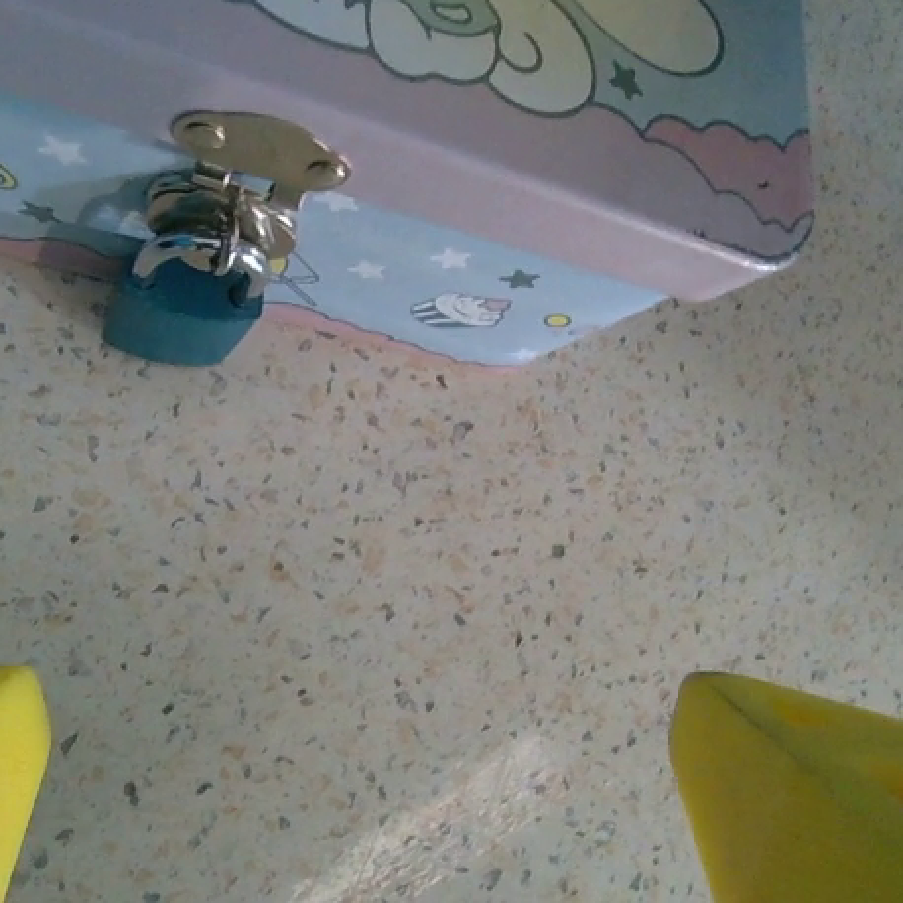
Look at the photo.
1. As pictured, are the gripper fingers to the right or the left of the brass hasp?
Right.
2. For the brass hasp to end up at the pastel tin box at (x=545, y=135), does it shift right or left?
Right.
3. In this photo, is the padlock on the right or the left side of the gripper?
Left.
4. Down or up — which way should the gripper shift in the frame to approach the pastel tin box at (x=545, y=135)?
Up.
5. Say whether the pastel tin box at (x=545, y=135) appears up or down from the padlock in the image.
Up.
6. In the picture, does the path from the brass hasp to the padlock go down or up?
Down.
